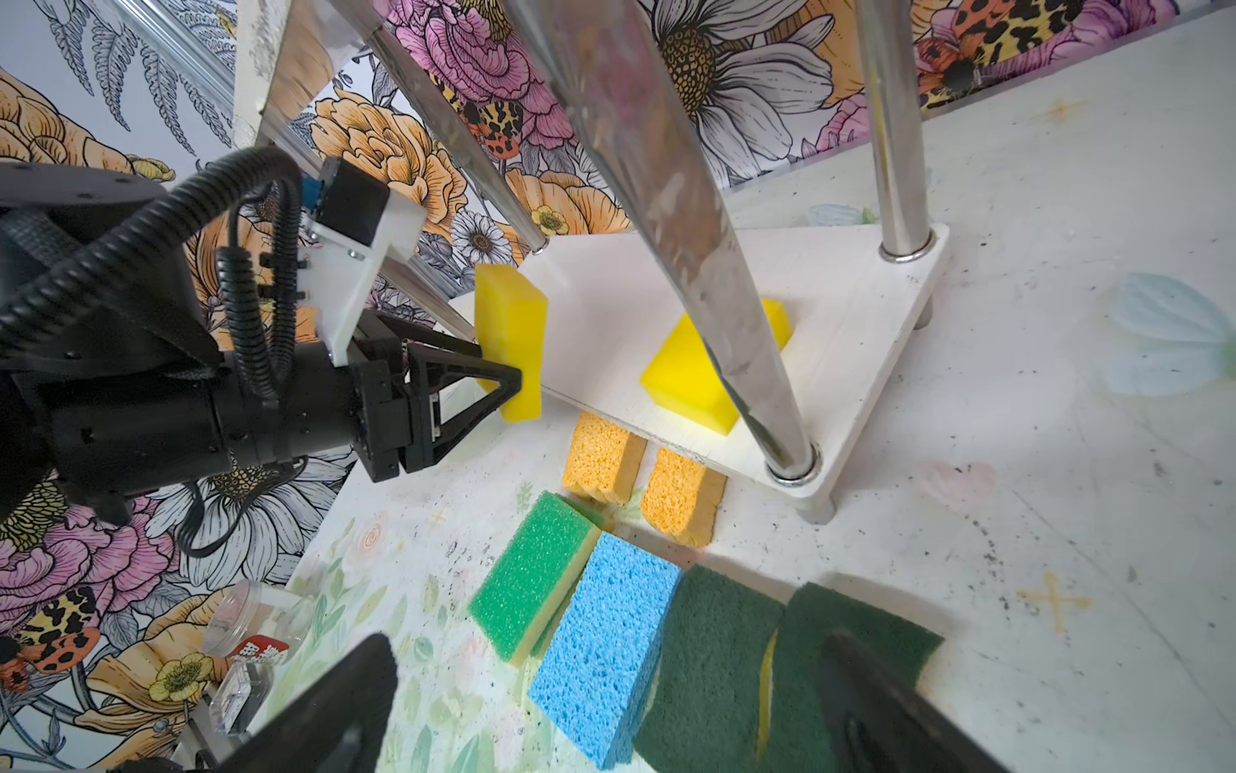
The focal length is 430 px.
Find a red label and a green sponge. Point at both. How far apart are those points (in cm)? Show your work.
Red label: at (259, 648), depth ≈ 53.1 cm
Green sponge: at (697, 734), depth ≈ 24.6 cm
Difference across the image ≈ 48.8 cm
Depth difference = 53.1 − 24.6 = 28.5 cm
Straight-line distance = √(difference across the image² + depth difference²) = √(48.8² + 28.5²) = 56.5 cm
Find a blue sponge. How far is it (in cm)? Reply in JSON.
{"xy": [589, 685], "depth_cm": 28.7}
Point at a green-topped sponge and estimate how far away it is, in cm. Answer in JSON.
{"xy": [525, 586], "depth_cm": 34.7}
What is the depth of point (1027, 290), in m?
0.293
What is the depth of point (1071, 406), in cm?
24.8
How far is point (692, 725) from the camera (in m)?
0.250
